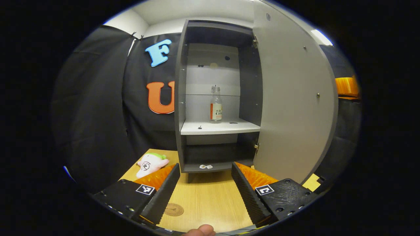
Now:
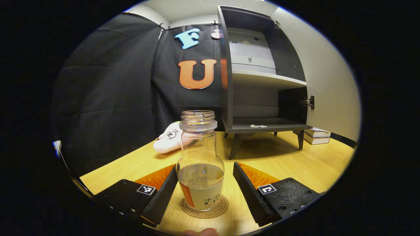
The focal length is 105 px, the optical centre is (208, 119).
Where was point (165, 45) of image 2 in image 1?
[135, 60]
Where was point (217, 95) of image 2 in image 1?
hidden
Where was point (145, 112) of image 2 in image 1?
[121, 134]
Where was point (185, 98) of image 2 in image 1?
[155, 122]
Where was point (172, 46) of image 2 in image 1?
[142, 63]
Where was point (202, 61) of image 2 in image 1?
[169, 83]
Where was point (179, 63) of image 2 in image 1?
[148, 85]
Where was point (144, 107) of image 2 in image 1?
[120, 130]
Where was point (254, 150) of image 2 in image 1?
[208, 176]
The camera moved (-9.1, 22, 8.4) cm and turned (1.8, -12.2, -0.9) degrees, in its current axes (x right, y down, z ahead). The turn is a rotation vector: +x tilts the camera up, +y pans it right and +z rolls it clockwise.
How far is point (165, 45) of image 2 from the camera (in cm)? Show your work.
In image 1: (135, 60)
Lens distortion: too large to triangulate
Depth ≈ 67.7 cm
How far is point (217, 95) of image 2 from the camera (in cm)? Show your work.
In image 1: hidden, so can't triangulate
Depth ≈ 72.0 cm
